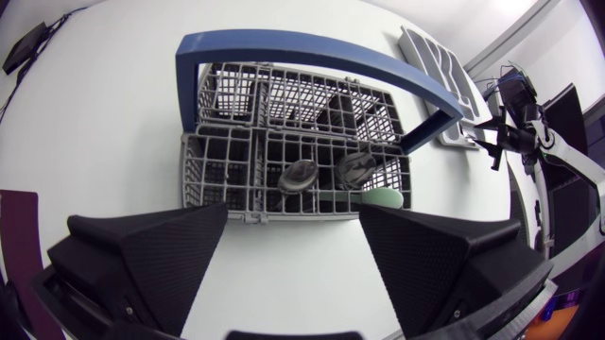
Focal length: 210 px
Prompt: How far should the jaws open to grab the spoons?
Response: 3.2 centimetres

